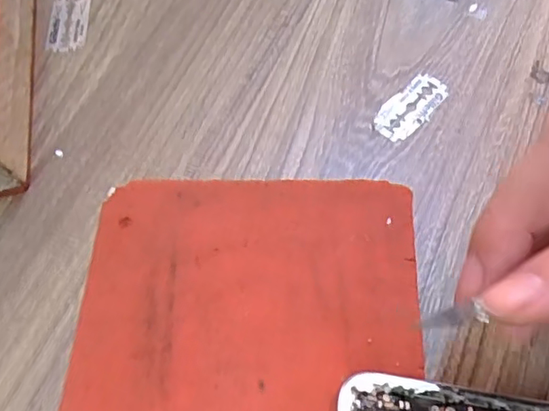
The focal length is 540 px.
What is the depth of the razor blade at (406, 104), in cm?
26.5
